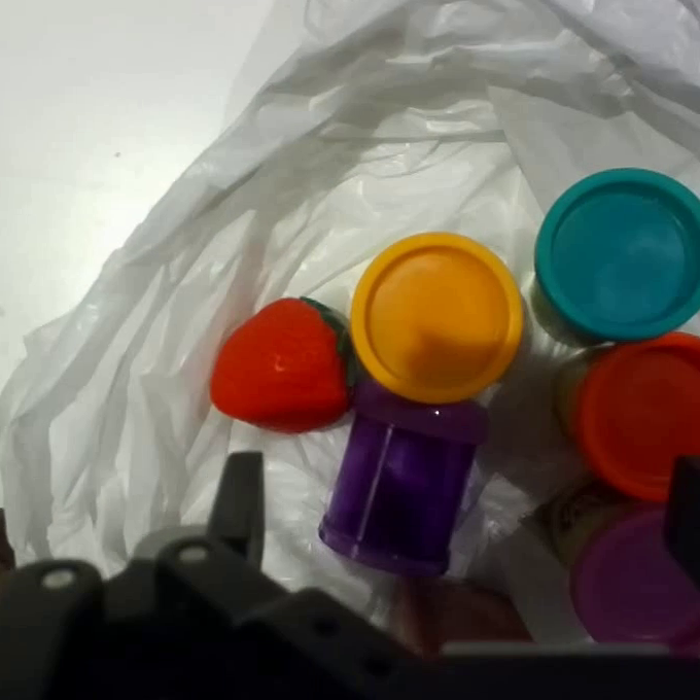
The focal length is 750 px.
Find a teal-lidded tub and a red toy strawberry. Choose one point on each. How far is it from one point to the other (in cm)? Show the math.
Teal-lidded tub: pixel (627, 255), depth ≈ 22.5 cm
Red toy strawberry: pixel (280, 365), depth ≈ 24.1 cm
Offset across the image ≈ 10.9 cm
Depth offset = 24.1 − 22.5 = 1.6 cm
Distance = √(offset across the image² + depth offset²) = √(10.9² + 1.6²) = 11.0 cm
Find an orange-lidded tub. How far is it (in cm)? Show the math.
Position in the image: (436, 317)
Edges: (350, 318), (524, 318)
Span in pixels = 524 − 350 = 174 px
Actual span ≈ 5.1 cm
Distance = focal length × actual span / span in pixels = 750 × 5.1 / 174 = 22.0 cm
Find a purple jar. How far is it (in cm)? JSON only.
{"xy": [397, 494], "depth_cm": 24.4}
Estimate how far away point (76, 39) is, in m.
0.273
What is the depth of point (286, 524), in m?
0.282
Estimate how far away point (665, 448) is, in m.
0.231
